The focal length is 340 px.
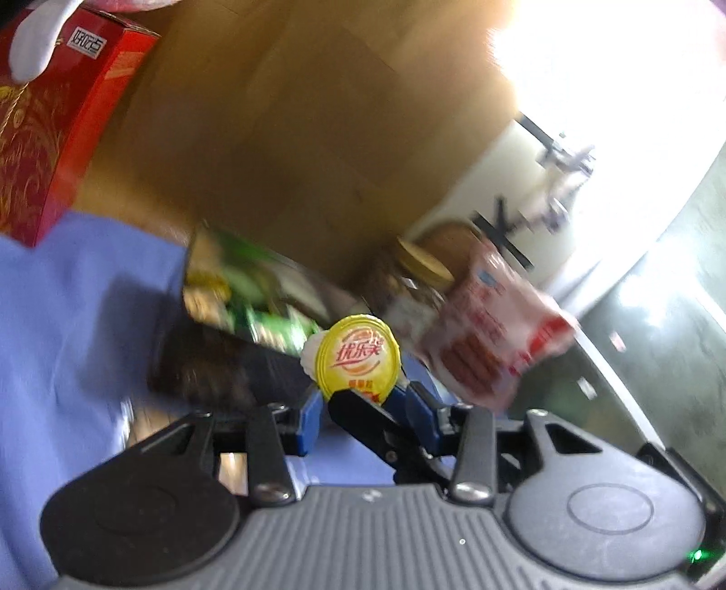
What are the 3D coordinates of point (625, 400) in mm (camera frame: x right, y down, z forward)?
(504, 176, 515)

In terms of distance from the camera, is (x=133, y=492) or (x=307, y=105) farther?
(x=307, y=105)

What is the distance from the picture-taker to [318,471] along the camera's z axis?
25.0 cm

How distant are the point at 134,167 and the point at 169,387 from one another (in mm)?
248

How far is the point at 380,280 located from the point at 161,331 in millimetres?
285

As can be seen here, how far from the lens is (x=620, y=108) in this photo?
0.409 metres

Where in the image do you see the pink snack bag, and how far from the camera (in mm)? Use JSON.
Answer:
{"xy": [490, 336], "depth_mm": 506}

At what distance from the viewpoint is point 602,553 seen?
35mm

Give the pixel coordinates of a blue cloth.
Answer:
(77,318)

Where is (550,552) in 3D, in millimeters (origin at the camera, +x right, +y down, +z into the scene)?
(30, 40, 40)

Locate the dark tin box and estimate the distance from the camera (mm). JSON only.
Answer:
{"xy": [236, 359], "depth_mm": 199}

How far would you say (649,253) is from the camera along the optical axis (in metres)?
0.540

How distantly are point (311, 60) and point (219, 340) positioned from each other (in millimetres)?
282

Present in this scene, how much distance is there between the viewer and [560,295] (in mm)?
675

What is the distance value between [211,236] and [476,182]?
1.214 feet

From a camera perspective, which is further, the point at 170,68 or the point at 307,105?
the point at 307,105

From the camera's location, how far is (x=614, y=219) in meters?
0.609

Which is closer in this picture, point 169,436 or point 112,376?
point 169,436

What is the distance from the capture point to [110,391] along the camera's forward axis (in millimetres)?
165

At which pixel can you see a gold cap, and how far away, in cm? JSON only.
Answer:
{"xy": [420, 272], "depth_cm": 41.3}

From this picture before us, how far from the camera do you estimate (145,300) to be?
23.8 cm
